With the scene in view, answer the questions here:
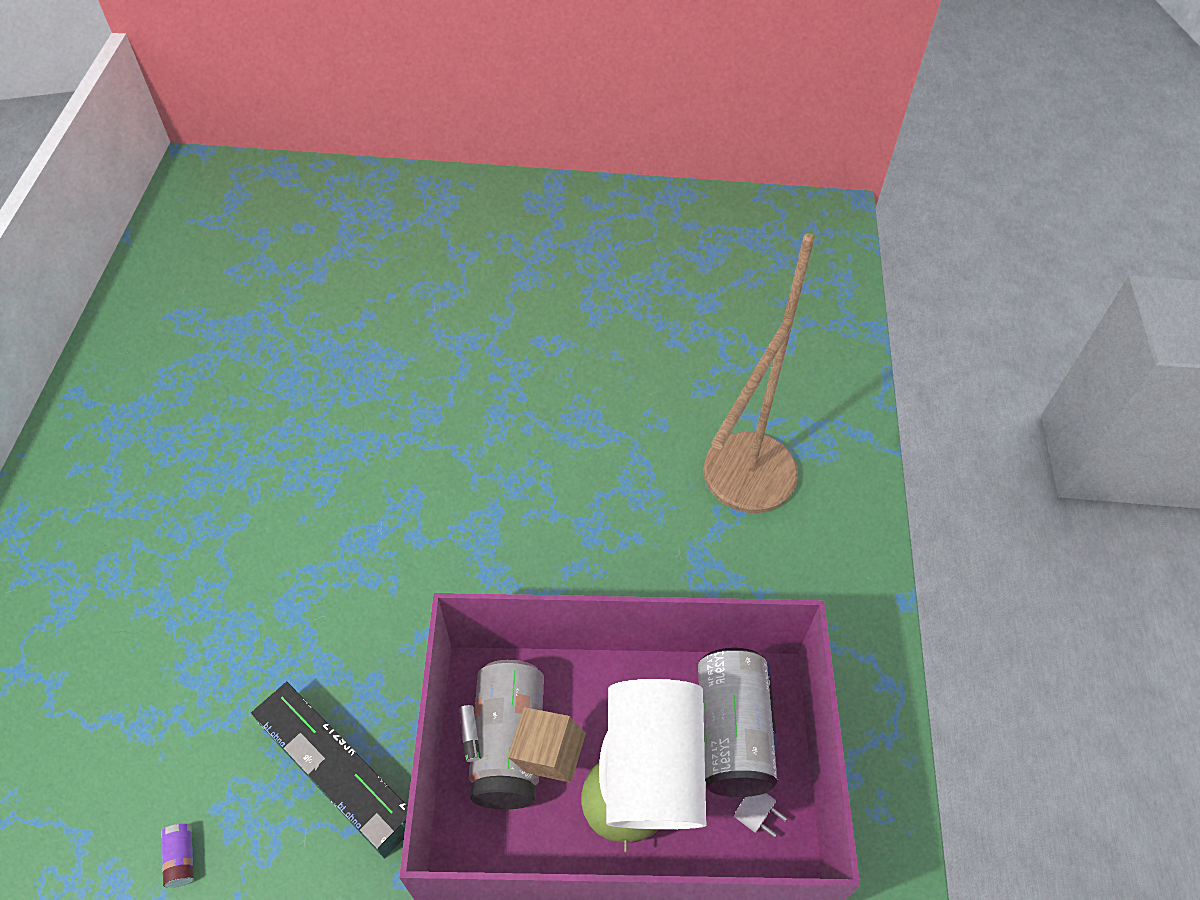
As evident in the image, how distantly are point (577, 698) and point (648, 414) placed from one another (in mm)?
380

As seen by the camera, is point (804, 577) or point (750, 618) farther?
point (804, 577)

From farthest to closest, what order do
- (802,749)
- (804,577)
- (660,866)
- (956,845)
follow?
(956,845) > (804,577) > (802,749) > (660,866)

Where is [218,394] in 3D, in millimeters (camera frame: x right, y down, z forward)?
(-480, -70, 1257)

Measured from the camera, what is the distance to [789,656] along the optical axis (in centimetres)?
106.4

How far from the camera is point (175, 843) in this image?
0.925m

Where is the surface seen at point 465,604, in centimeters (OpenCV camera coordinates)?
(-13.2, 15.1, 98.0)

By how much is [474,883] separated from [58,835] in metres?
0.427

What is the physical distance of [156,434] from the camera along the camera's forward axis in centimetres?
122.0

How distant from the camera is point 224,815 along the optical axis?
3.164 feet

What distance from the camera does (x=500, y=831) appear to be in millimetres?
957

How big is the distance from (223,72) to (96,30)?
1.572 metres

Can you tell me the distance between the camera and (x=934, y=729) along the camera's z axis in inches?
69.69

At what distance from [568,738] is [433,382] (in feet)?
1.774

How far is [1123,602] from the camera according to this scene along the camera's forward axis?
1.919 meters

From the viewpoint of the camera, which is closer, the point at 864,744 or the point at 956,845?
the point at 864,744

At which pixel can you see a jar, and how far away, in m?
(499,731), 0.945 m

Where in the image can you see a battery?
(177,855)

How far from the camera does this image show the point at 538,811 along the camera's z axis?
0.968m
